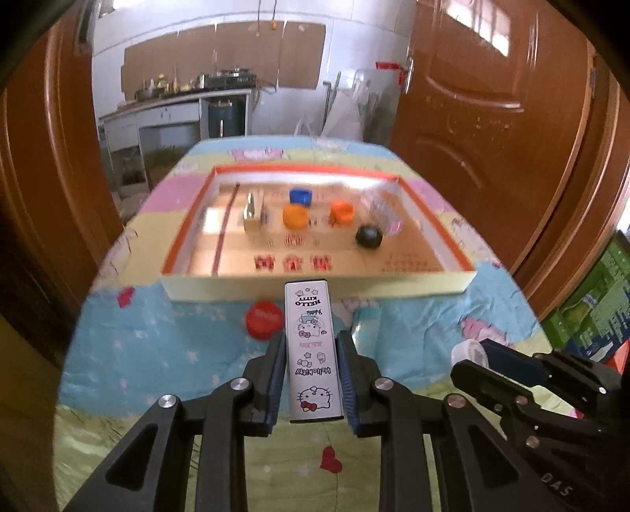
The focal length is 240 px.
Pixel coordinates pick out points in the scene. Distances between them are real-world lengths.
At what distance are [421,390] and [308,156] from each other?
0.470 m

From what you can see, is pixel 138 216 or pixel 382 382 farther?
pixel 138 216

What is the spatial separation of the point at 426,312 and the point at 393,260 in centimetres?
7.2

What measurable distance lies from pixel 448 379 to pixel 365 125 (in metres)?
1.625

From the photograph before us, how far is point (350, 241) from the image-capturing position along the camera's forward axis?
10.43 inches

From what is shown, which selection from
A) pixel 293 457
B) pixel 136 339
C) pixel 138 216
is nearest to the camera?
pixel 293 457

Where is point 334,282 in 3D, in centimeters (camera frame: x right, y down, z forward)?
(1.7, 0.6, 19.1)

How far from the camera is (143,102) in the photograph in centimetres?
102.6

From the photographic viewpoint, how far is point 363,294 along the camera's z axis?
20.8 centimetres

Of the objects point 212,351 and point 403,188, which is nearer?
point 212,351

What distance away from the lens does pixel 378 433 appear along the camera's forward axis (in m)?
0.066

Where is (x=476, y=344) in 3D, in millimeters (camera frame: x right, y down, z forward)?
(106, 45, 126)

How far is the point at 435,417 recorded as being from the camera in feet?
0.209

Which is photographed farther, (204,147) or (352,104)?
(352,104)

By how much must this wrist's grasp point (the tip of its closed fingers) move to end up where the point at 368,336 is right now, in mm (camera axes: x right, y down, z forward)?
(42, 12, 47)

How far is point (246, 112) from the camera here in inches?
51.08

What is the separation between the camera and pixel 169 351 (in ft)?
0.506

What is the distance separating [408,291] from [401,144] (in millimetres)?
972

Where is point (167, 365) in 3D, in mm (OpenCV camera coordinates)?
(-108, 67, 146)

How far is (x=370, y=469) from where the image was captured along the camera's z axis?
0.380ft

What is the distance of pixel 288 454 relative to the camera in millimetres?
121

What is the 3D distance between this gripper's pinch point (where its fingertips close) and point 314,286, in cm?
2.9

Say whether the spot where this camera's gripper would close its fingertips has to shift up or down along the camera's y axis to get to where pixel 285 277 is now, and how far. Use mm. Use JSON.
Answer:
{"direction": "up", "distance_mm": 33}

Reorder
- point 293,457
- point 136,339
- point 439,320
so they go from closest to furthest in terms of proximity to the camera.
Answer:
point 293,457 < point 136,339 < point 439,320

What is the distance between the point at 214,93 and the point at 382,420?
5.667ft

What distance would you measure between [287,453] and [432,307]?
0.180 m

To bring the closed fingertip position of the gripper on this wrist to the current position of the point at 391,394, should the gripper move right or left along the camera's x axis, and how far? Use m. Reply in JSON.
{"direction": "right", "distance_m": 0.027}
